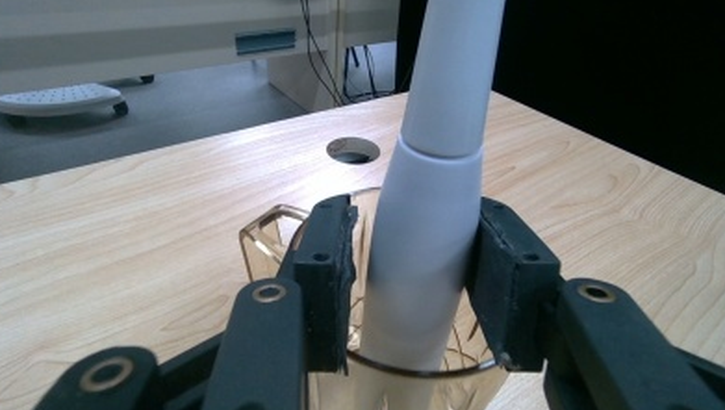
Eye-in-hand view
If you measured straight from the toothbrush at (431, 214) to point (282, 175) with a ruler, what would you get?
~259 mm.
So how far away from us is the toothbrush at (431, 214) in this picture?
~86 mm.
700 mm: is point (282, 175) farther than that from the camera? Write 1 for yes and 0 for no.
0
